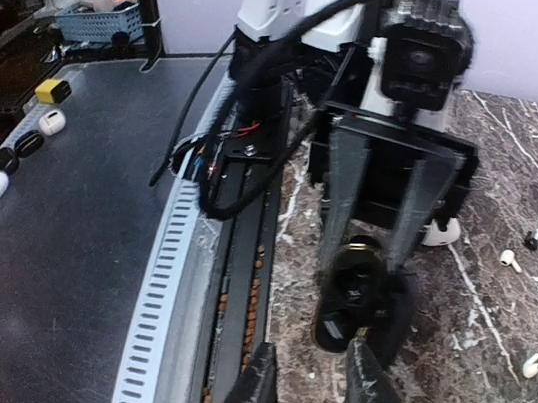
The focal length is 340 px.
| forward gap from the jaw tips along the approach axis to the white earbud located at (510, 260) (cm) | 20.9 |
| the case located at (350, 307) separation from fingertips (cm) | 4.1 |
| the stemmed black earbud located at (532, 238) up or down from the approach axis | down |
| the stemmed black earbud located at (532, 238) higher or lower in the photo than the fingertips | higher |
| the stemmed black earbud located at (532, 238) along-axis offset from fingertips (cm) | 23.6 |
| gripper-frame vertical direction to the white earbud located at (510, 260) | down |
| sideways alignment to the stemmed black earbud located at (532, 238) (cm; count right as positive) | 27.5 |
